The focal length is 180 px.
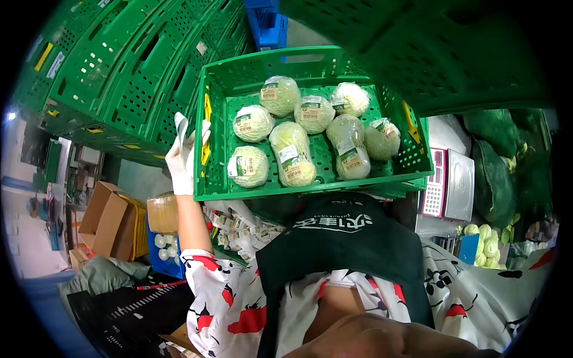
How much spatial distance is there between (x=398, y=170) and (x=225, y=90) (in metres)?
0.661

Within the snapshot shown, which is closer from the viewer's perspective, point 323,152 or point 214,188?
point 214,188

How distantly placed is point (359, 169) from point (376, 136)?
0.118 meters

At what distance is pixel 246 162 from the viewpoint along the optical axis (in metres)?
0.493

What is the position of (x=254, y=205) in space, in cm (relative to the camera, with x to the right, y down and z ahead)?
(-22.4, 22.0, 143.6)

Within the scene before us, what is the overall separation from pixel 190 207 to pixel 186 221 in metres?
0.036

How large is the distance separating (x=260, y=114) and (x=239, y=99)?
20.1 centimetres

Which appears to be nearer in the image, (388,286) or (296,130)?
(388,286)

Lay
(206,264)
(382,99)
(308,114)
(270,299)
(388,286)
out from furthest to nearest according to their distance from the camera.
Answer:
(382,99) > (308,114) > (206,264) > (270,299) > (388,286)

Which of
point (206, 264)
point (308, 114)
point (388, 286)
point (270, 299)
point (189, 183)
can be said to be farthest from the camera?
point (308, 114)

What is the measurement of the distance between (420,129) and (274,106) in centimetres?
42.2

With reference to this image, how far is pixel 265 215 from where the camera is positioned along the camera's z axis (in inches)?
55.83

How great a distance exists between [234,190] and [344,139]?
0.388 metres

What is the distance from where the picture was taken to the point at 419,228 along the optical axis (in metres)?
0.610

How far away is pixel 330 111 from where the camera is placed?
51.5 cm

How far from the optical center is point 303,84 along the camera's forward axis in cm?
60.5

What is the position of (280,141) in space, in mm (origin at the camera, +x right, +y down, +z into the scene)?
(-7, -102, 509)

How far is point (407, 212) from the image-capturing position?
1184mm

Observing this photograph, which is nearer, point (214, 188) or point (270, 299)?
point (270, 299)

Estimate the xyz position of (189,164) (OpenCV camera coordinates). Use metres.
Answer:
(-0.229, -0.033, 0.412)

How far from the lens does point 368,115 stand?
1.930 ft

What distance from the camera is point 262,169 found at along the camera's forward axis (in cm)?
51.7

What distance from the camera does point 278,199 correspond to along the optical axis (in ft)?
4.427
